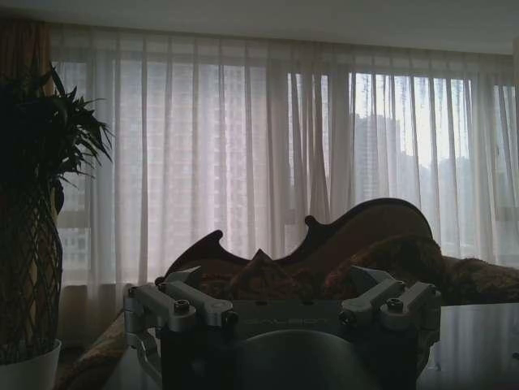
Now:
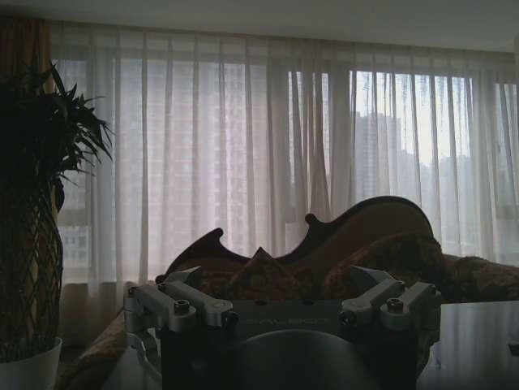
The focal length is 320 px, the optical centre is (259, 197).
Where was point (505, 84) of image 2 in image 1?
[504, 86]
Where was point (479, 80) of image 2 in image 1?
[478, 82]
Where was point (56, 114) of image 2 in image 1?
[56, 116]
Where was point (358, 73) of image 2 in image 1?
[358, 75]
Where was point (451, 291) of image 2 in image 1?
[450, 292]
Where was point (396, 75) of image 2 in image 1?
[396, 78]
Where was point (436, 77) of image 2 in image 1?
[435, 79]
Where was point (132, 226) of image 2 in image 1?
[132, 228]
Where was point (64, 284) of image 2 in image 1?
[63, 286]
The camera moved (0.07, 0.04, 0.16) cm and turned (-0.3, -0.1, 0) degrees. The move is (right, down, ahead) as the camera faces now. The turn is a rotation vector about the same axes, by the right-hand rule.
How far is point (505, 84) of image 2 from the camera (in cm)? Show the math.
In image 1: (504, 86)
Lens distortion: small
Corrected for the turn = (504, 86) rotated by (0.3, 0.1, 0) degrees = (505, 84)
Disparity in x = 505 - 505 = 0 px, too small to triangulate
Depth by eye ≈ 279.6 cm
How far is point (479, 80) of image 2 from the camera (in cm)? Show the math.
In image 1: (478, 82)
Lens distortion: small
Corrected for the turn = (478, 82) rotated by (0.3, 0.1, 0) degrees = (479, 80)
Disparity in x = 479 - 479 = 0 px, too small to triangulate
Depth by eye ≈ 276.3 cm
